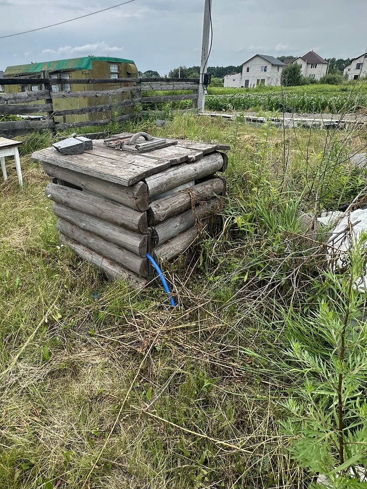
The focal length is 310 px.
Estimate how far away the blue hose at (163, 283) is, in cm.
203.3
